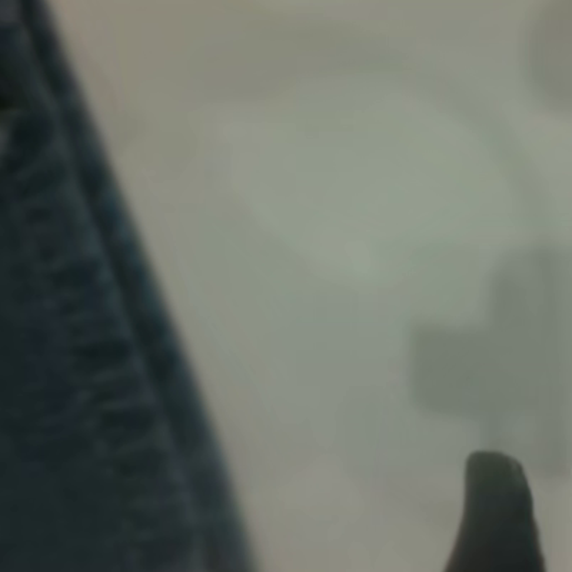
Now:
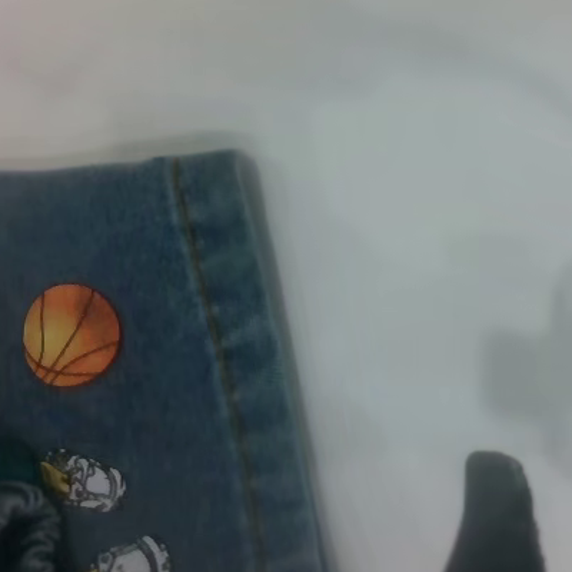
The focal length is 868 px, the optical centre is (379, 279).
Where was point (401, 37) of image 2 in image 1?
[253, 34]
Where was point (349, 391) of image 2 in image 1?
[223, 401]
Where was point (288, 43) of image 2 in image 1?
[136, 43]
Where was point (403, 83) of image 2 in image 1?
[259, 82]
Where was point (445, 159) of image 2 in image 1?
[307, 158]
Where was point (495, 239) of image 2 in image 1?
[362, 237]
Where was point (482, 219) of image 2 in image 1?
[348, 218]
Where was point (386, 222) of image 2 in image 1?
[251, 225]
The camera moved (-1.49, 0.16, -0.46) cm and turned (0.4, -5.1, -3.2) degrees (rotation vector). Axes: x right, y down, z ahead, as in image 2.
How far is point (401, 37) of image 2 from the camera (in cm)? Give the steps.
Same point in image 1: (253, 34)
Lens distortion: small
Without the rotation = (253, 34) rotated by (-0.4, 5.1, 3.2) degrees = (345, 38)
Parallax in x = 345 − 401 = -56 px
Pixels from centre = 345 − 379 = -34 px
Depth = (focal length × move right − pixels from centre × move ahead) / parallax = (868 × (-1.49) − (-34) × (-0.46)) / (-56) = (-1293.32 − 15.64) / (-56) = -1308.96 / (-56) = 23.4 cm
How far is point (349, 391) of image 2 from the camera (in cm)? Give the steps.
Same point in image 1: (223, 401)
Lens distortion: small
Without the rotation = (223, 401) rotated by (-0.4, 5.1, 3.2) degrees = (295, 399)
Parallax in x = 295 − 349 = -54 px
Pixels from centre = 295 − 379 = -84 px
Depth = (focal length × move right − pixels from centre × move ahead) / parallax = (868 × (-1.49) − (-84) × (-0.46)) / (-54) = (-1293.32 − 38.64) / (-54) = -1331.96 / (-54) = 24.7 cm
